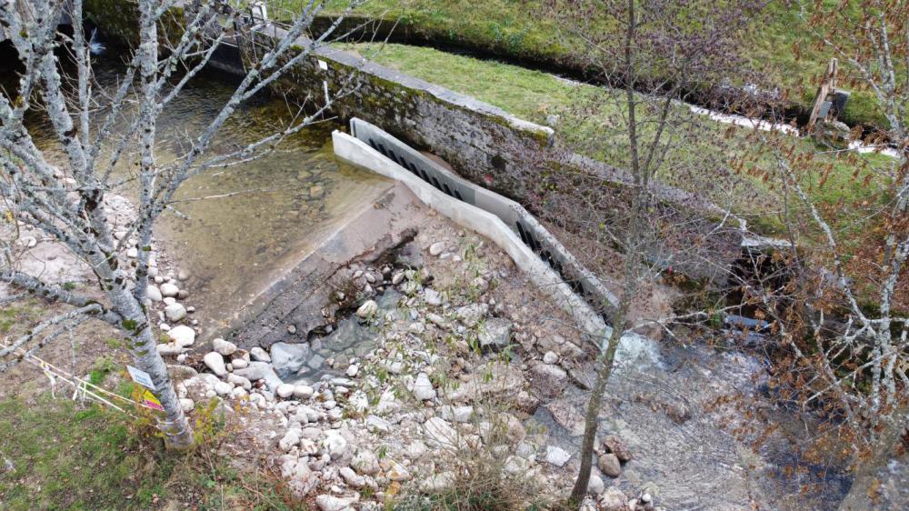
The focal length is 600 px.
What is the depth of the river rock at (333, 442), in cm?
560.5
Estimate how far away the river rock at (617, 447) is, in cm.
635.2
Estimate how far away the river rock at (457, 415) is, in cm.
613.3
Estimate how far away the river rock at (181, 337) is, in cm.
662.1
